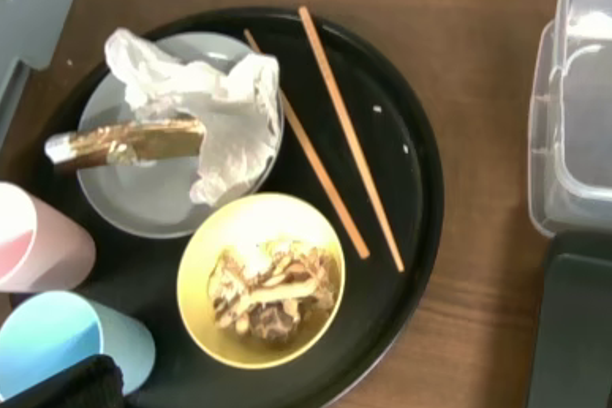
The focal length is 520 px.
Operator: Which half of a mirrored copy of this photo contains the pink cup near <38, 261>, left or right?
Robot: right
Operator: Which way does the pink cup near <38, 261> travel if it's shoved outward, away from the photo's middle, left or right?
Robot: left
